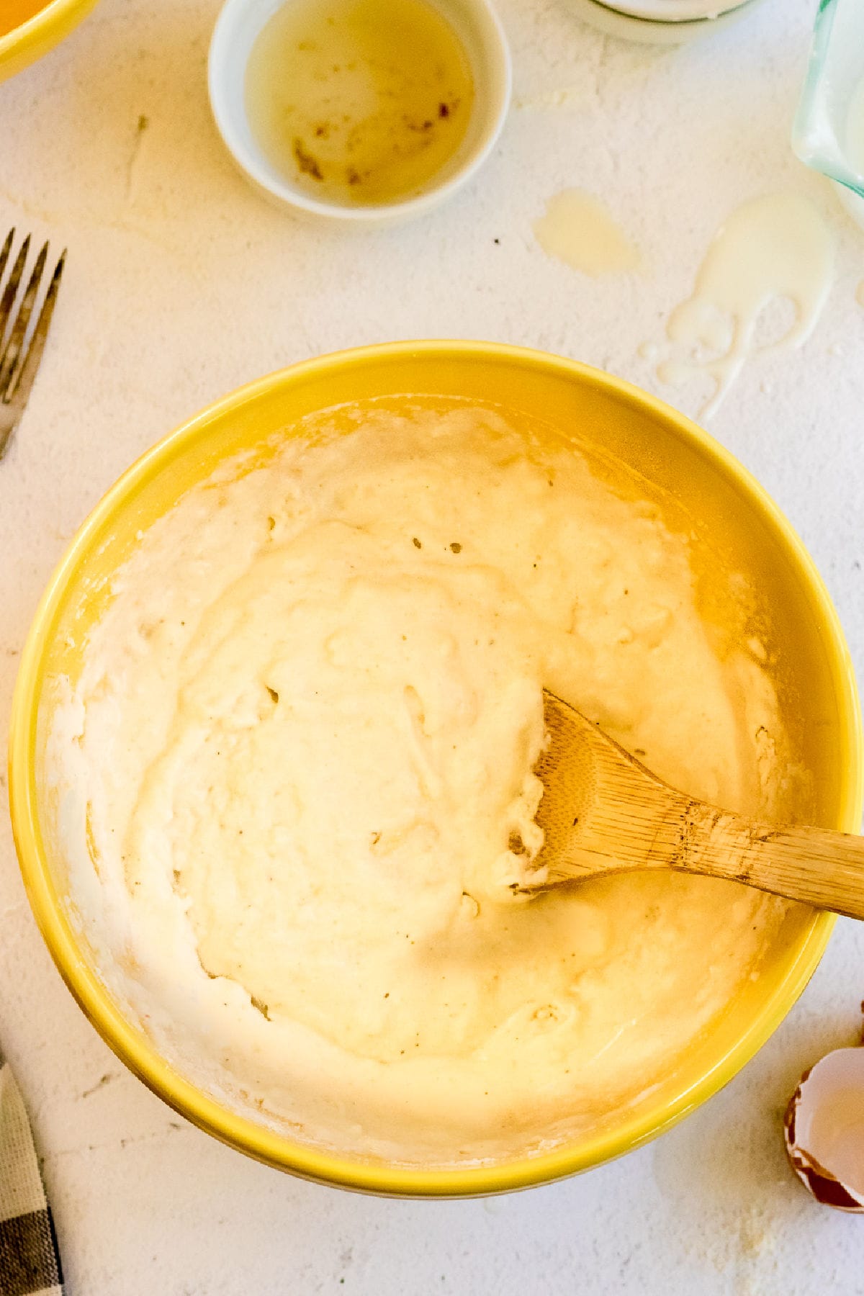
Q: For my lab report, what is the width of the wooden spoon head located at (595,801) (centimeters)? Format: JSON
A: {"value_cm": 4.6}
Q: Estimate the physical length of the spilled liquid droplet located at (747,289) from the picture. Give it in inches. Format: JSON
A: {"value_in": 2.5}
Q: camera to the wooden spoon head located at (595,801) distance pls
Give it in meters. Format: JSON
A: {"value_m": 0.423}
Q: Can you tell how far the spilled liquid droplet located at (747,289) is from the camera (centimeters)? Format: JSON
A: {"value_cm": 47.7}
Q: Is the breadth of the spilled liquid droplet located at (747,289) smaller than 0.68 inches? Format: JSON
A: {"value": false}
